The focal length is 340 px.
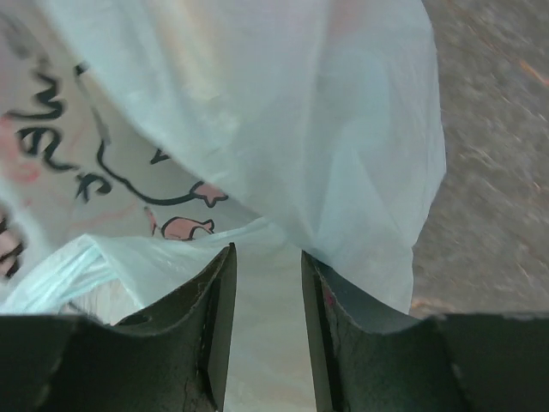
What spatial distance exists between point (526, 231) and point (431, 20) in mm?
253

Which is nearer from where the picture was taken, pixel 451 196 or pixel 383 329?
pixel 383 329

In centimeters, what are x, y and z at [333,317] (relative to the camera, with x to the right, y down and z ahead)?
(1.5, 2.7, 8.0)

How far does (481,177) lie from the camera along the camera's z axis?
339mm

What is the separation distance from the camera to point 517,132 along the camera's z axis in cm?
33.1

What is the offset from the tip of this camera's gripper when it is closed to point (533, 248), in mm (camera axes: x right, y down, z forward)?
(300, 27, 230)

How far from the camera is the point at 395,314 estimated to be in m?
0.076

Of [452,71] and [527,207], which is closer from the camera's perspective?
[452,71]

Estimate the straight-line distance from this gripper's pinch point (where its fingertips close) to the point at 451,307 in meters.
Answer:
0.325

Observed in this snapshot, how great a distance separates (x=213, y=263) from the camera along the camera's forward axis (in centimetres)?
12.2

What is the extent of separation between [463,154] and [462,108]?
0.147 ft

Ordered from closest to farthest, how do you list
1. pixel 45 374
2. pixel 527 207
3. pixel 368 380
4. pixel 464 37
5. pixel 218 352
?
1. pixel 45 374
2. pixel 368 380
3. pixel 218 352
4. pixel 464 37
5. pixel 527 207

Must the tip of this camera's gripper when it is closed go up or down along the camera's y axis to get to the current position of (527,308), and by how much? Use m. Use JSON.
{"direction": "down", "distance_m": 0.103}

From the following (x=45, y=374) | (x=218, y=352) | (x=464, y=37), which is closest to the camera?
(x=45, y=374)

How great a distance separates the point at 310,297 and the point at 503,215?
34.0 cm

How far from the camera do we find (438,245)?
353 mm

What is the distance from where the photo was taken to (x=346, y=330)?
6.7 centimetres

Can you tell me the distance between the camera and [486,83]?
31.1cm

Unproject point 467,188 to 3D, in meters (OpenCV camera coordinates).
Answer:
(0.199, -0.019, 0.340)

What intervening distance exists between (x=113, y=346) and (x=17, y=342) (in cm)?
1.1

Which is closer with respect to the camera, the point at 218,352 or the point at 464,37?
the point at 218,352

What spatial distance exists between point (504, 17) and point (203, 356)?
1.218ft

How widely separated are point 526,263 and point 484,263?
5.7 centimetres

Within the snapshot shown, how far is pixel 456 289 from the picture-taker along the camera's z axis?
37.5 cm

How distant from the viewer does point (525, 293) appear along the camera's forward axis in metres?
0.397

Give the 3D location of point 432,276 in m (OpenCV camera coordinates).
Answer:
(0.174, 0.076, 0.364)

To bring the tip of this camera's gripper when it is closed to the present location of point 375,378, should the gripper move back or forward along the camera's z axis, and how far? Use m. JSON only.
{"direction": "back", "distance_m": 0.094}
